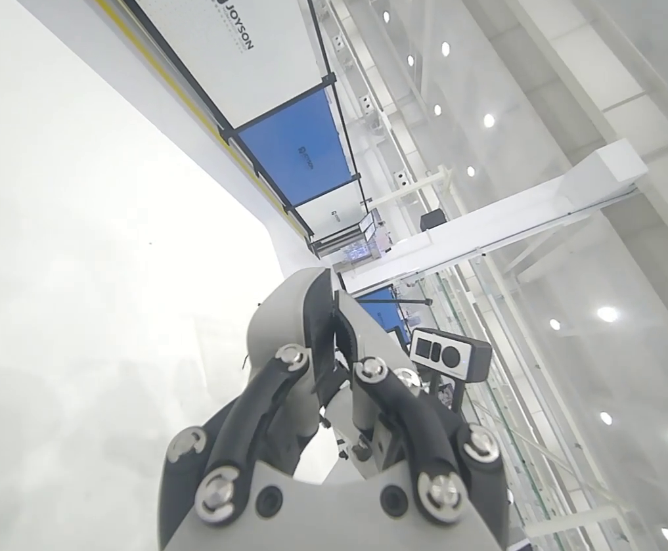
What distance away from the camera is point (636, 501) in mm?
3506

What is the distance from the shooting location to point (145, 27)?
137.3cm

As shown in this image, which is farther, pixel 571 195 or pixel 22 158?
pixel 571 195

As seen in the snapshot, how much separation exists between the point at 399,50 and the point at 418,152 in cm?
168.3

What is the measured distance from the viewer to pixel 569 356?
3876 millimetres

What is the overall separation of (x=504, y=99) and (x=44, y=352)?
15.033ft

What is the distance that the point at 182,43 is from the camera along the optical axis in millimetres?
1463

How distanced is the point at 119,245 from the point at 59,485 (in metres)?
0.19

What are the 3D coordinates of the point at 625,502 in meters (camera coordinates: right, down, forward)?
(3.471, 2.703, 3.642)

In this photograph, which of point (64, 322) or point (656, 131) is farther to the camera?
point (656, 131)

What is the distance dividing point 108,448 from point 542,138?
428.6cm

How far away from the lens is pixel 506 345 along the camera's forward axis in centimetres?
464.8

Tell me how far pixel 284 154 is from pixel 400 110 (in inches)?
138.28

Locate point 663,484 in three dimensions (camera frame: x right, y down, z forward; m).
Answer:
(3.398, 2.160, 3.170)

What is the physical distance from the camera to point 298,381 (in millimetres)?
92

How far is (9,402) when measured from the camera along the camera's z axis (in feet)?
0.53

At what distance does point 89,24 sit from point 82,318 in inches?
61.21

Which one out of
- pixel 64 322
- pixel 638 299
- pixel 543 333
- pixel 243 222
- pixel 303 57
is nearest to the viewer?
pixel 64 322

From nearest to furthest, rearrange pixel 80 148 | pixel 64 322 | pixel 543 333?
1. pixel 64 322
2. pixel 80 148
3. pixel 543 333

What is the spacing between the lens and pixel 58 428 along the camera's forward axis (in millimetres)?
182

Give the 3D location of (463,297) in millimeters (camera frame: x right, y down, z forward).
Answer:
(2043, 354, 4738)

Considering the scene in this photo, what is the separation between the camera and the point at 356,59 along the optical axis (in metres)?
4.79
